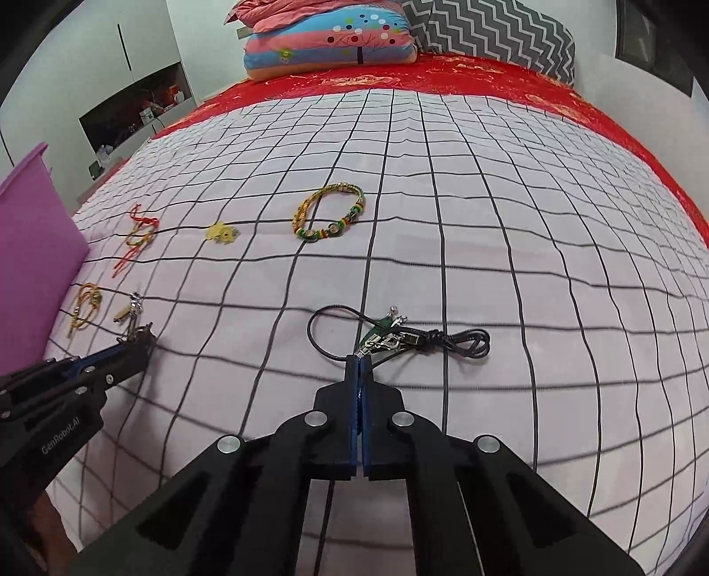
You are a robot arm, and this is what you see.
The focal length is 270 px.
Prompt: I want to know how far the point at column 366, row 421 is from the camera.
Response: 8.1 centimeters

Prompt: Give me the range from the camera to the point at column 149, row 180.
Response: 30.8 centimeters

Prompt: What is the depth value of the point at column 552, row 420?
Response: 10.0 centimeters

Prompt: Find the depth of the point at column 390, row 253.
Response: 17.0 centimeters

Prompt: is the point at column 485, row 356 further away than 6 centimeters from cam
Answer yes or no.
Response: yes

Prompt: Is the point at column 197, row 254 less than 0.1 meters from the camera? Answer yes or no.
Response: no

